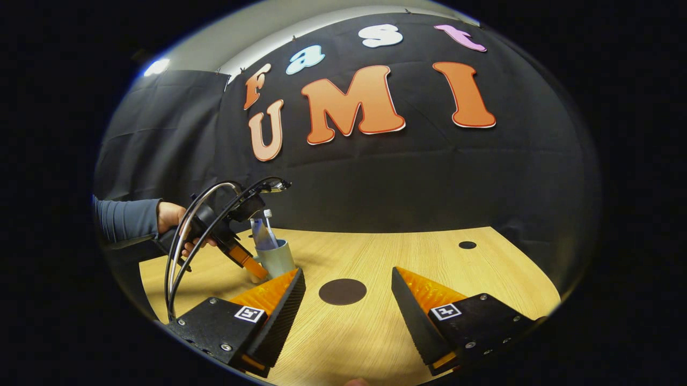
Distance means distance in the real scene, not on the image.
<question>What distance is there between point [490, 221] and point [349, 234]?</question>
<answer>About 547 millimeters.</answer>
<question>Which has the larger distance to the camera, point [229, 178] or point [306, 123]?</question>
<answer>Point [229, 178] is deeper.</answer>
<question>From where this photo was taken, how far away is the cup?</question>
<answer>It's about 342 millimeters away.</answer>
<question>From this vantage point, how far off is the coaster at [342, 290]?</question>
<answer>About 306 millimeters.</answer>
